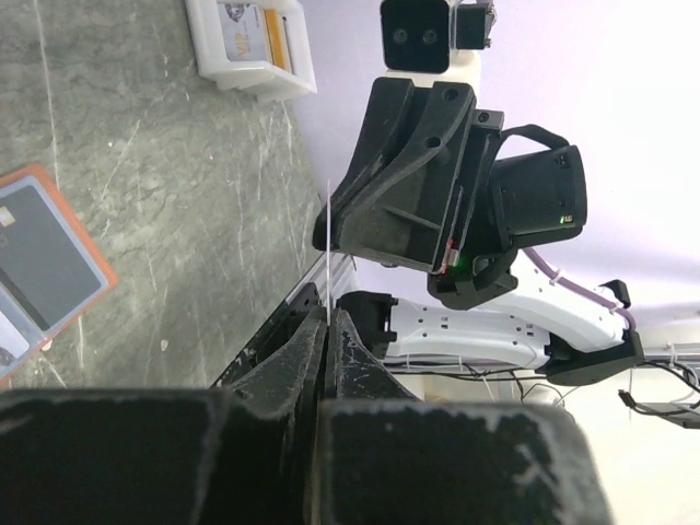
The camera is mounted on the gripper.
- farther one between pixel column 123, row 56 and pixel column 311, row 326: pixel column 123, row 56
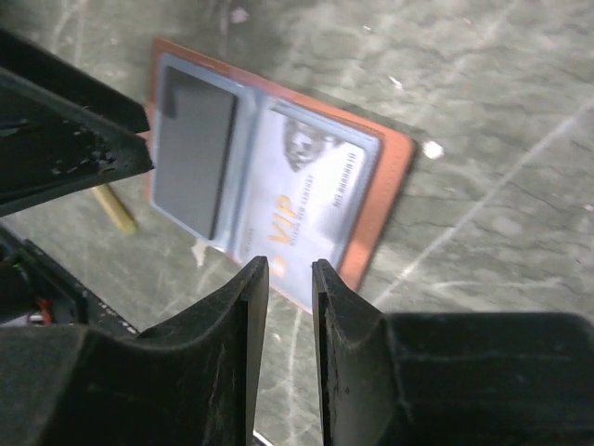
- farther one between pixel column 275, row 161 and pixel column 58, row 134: pixel column 275, row 161
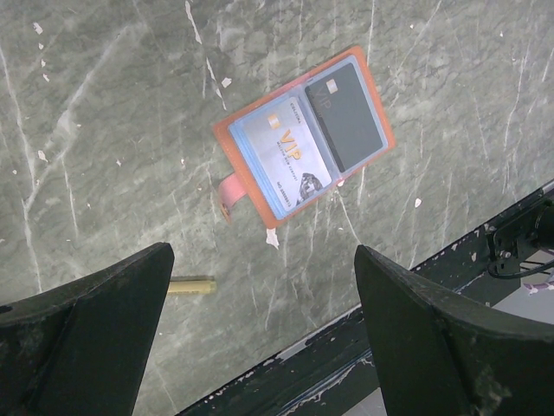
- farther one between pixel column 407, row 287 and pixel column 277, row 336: pixel column 277, row 336
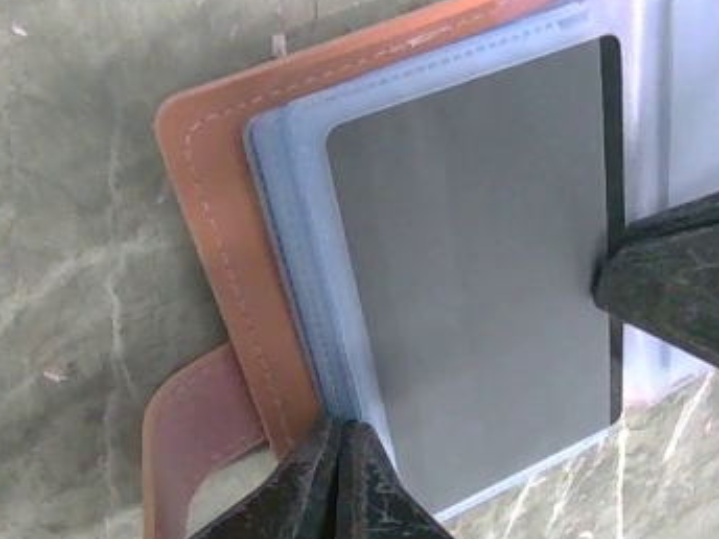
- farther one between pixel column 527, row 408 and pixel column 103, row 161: pixel column 527, row 408
